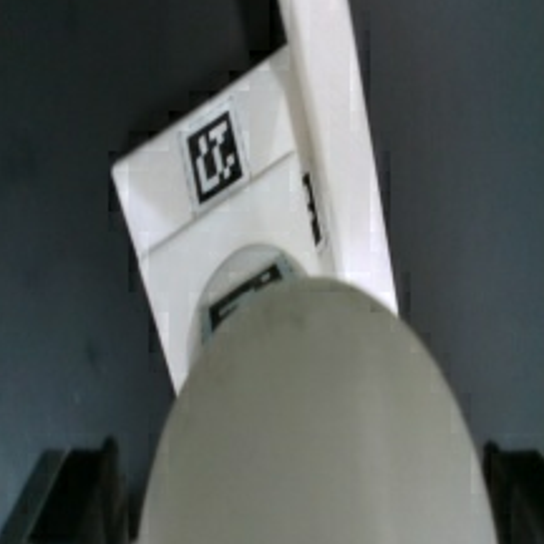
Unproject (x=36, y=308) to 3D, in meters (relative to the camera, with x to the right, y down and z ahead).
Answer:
(-0.111, 0.010, 0.188)

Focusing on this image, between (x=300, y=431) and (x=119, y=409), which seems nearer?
(x=300, y=431)

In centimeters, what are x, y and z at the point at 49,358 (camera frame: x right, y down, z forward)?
(-10.7, 2.4, 19.3)

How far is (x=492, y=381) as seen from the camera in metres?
0.231

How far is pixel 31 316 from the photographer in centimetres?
18.9

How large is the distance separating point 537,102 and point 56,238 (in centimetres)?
24.4

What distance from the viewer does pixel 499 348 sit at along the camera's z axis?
22.9 cm

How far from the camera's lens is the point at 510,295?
22.4 centimetres

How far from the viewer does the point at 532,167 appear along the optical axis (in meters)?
0.214

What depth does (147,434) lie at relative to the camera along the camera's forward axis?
20.7cm

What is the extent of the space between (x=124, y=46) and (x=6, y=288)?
0.084 m

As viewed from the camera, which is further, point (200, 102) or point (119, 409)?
point (119, 409)

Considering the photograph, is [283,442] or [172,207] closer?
[283,442]

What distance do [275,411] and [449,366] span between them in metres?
0.190

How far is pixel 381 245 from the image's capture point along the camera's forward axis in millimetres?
173

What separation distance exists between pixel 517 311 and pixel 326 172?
0.136 m

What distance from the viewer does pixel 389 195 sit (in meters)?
0.203

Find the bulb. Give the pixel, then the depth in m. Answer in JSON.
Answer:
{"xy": [311, 419], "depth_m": 0.063}
